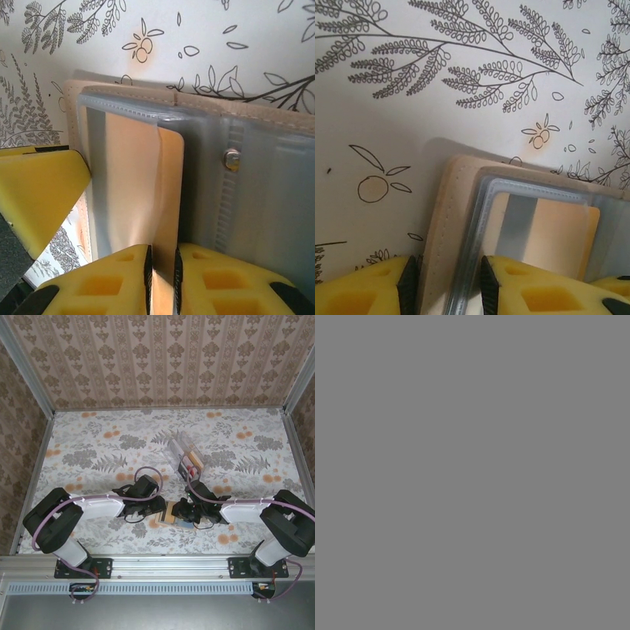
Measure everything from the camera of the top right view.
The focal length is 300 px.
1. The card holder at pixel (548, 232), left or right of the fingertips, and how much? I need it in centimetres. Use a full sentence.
Taken left-right from the claw, the card holder at pixel (548, 232) is located 3.7 centimetres right.
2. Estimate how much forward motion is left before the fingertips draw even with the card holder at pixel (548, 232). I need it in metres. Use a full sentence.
The approach depth from the fingertips to the card holder at pixel (548, 232) is about 0.017 metres.
